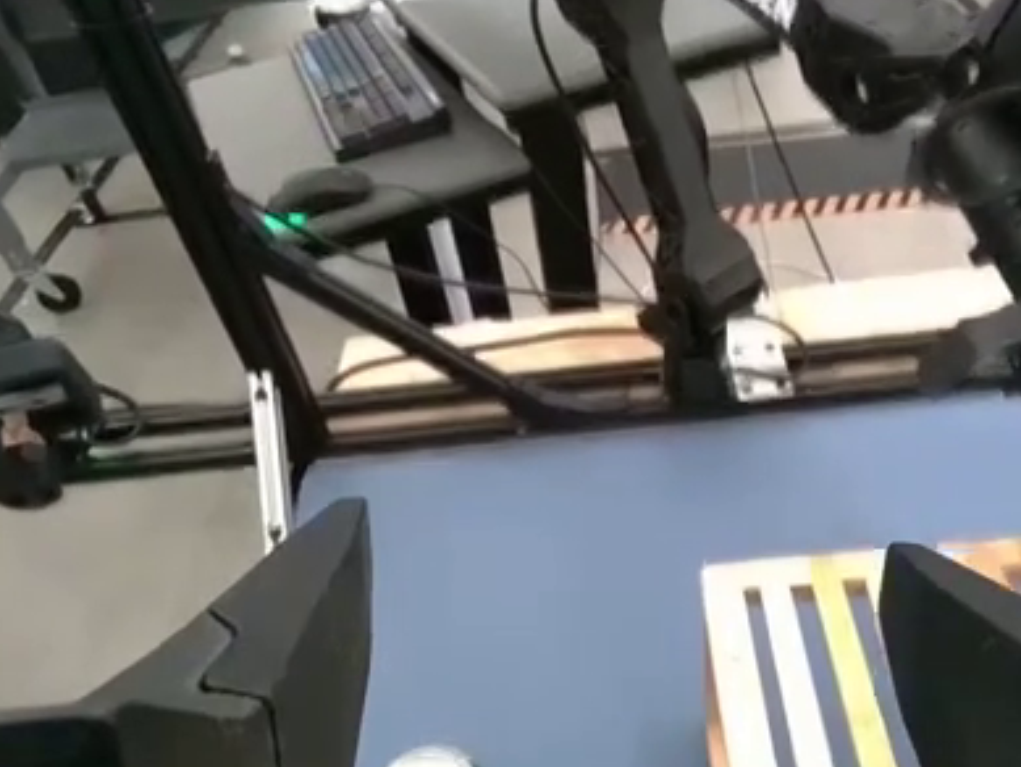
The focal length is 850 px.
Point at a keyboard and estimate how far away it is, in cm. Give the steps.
Pixel: (379, 106)
Edges: (317, 106), (417, 66)
Size in pixels = sqrt((417 - 317)^2 + (106 - 66)^2) = 108 px
Physical size ≈ 15.2 cm
Distance = focal length * physical size / size in pixels = 850 * 15.2 / 108 = 119.6 cm
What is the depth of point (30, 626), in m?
1.684
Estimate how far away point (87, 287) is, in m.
2.576
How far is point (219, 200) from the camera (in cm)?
60.1
